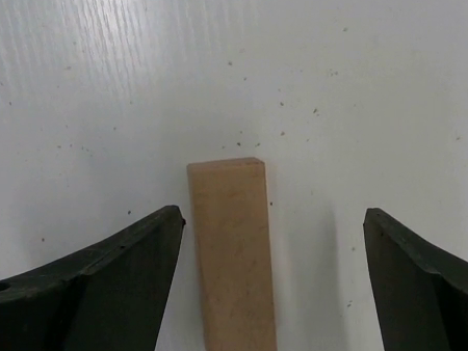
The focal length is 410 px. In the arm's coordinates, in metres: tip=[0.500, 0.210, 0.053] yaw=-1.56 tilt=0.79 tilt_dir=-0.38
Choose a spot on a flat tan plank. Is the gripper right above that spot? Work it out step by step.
Flat tan plank: pixel (232, 261)
Where the gripper would land: (257, 205)
Error right in the picture ≈ -0.010 m
Error up in the picture ≈ -0.022 m
Picture right, in the arm's axes = (cos(yaw), sin(yaw)) = (cos(-1.56), sin(-1.56)) = (0.011, -1.000)
Picture up, in the arm's axes = (-sin(yaw), cos(yaw)) = (1.000, 0.011)
Move = error right · picture right + error up · picture up = -0.010 · (0.011, -1.000) + (-0.022) · (1.000, 0.011) = (-0.022, 0.010) m
Target = tip + move = (0.500, 0.210) + (-0.022, 0.010) = (0.478, 0.220) m
Length of the move = √((-0.022)² + 0.010²) = 0.024 m
Lined up (within 0.02 m)? 0.024 ≥ 0.02, so no
